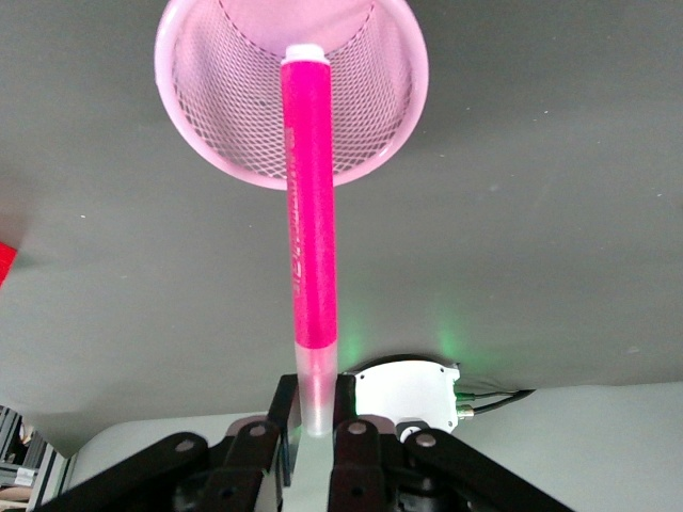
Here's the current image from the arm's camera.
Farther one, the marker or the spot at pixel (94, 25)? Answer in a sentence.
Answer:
Measured from the camera, the farther of the marker and the spot at pixel (94, 25) is the spot at pixel (94, 25).
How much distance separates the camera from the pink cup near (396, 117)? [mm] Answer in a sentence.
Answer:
From the viewpoint of this photo, the pink cup near (396, 117) is 160 millimetres away.
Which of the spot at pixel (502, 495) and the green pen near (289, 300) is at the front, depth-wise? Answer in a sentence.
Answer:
I don't see the green pen anywhere in the frame.
